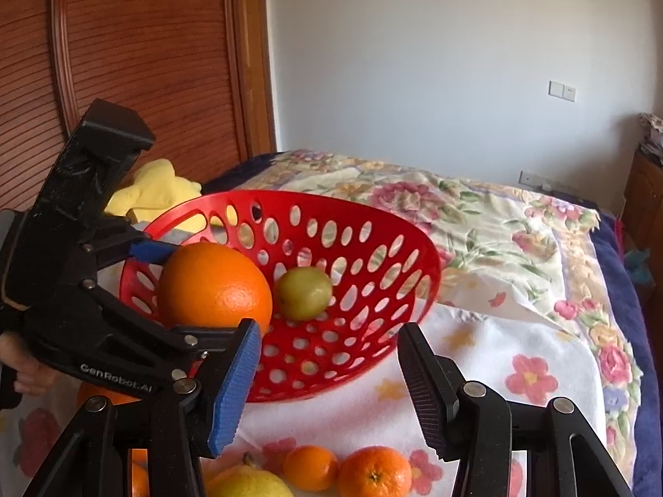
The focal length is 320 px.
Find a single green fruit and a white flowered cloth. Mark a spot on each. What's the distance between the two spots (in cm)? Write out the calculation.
Single green fruit: at (304, 293), depth ≈ 28.0 cm
White flowered cloth: at (517, 366), depth ≈ 23.4 cm
Offset across the image ≈ 20.4 cm
Depth offset = 28.0 - 23.4 = 4.6 cm
Straight-line distance = √(offset across the image² + depth offset²) = √(20.4² + 4.6²) = 20.9 cm
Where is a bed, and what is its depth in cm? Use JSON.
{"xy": [466, 212], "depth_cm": 99.9}
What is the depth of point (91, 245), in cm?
14.8
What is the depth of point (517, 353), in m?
0.246
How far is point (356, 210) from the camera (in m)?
0.305
